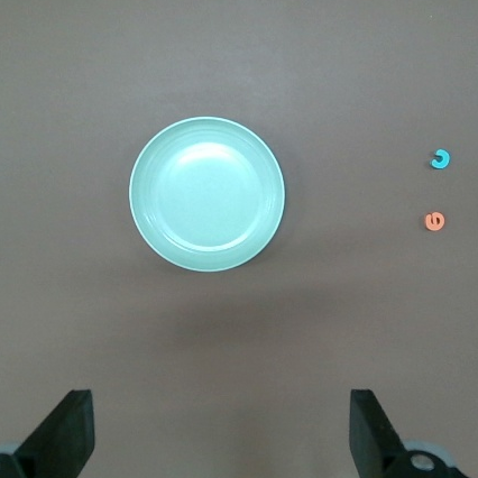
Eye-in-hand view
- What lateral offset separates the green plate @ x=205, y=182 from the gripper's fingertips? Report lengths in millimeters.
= 49 left
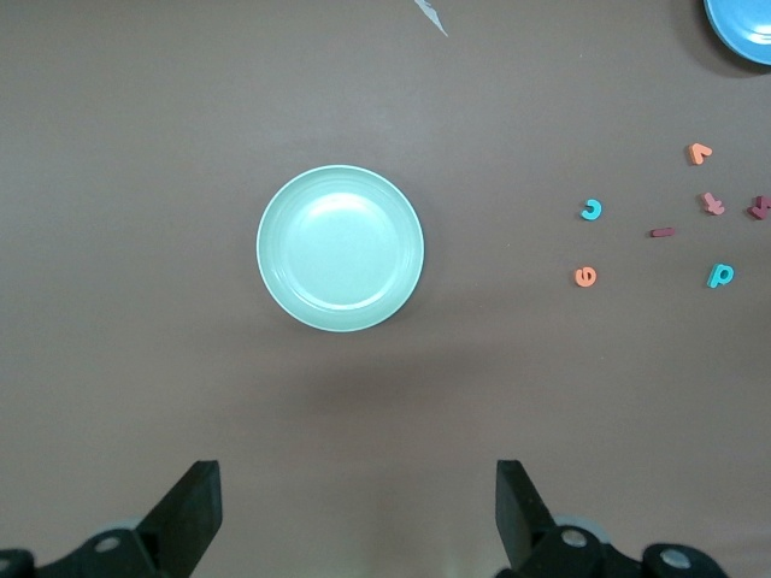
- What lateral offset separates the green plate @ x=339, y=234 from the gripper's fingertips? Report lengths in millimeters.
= 51 left
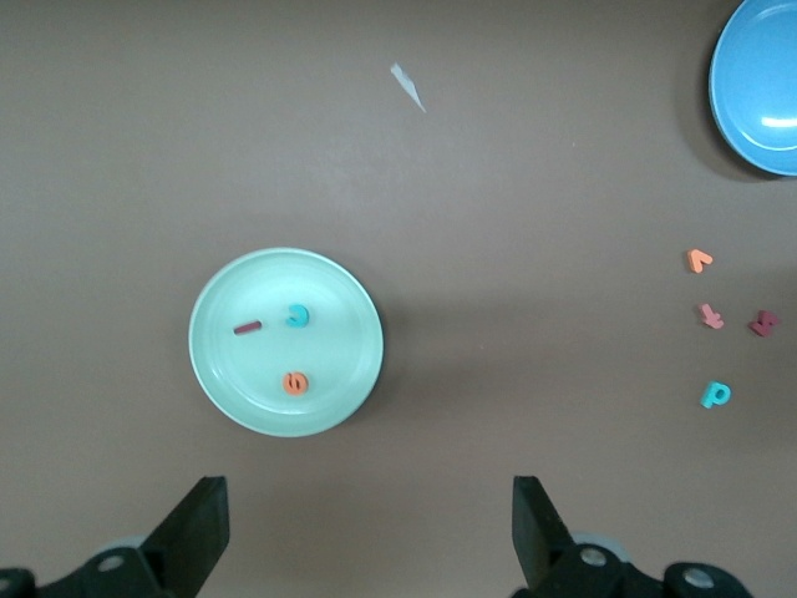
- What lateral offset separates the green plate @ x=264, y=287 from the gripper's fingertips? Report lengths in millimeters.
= 134 left
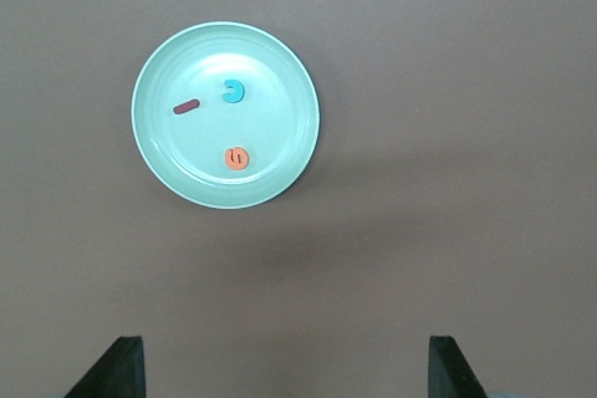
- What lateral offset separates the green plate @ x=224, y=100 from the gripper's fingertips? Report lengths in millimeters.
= 92 left
